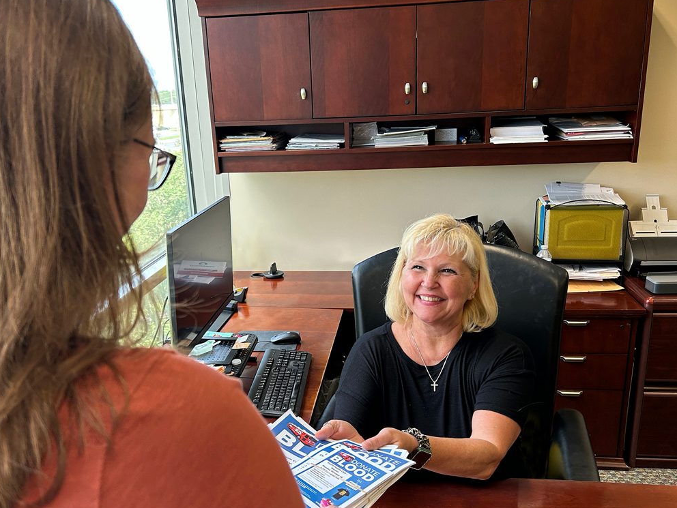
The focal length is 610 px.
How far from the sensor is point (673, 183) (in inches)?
118

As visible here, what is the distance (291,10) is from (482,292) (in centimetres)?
158

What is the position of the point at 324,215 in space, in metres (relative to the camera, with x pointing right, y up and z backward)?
(-0.08, 0.20, -3.25)

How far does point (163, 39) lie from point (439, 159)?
1.46 m

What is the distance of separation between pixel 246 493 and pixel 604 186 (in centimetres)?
293

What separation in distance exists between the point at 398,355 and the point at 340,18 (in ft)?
5.21

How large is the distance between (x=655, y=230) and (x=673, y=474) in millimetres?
1087

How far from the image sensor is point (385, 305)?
6.15 feet

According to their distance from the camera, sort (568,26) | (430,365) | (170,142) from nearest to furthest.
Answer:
(430,365) → (568,26) → (170,142)

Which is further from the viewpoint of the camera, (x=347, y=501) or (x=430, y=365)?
(x=430, y=365)

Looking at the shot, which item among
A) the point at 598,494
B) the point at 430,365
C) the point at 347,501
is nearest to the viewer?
the point at 347,501

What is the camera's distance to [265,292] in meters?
2.90

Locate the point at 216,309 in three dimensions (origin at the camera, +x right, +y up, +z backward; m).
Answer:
(-0.42, -0.19, -2.08)

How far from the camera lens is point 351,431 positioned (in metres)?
1.39

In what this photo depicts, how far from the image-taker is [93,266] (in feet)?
1.60

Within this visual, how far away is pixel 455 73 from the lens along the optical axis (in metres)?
2.65

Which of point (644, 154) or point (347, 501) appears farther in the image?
point (644, 154)

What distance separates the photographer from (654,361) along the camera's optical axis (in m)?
2.57

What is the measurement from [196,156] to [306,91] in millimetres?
825

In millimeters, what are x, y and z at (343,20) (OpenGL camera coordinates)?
(19, 985, -2641)

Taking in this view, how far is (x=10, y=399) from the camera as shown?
427 mm

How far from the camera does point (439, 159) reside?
2818 millimetres

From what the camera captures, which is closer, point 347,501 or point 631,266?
point 347,501
